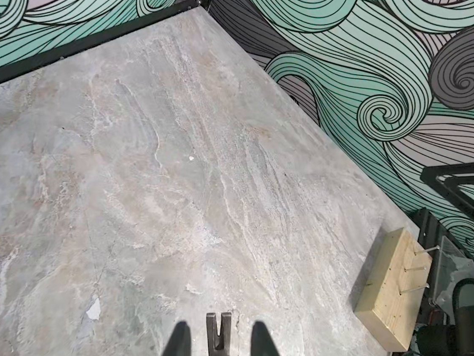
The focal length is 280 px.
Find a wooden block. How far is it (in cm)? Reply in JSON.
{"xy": [387, 308], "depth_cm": 46.3}
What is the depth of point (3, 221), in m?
0.33
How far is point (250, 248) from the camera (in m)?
0.45
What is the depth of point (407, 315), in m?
0.48
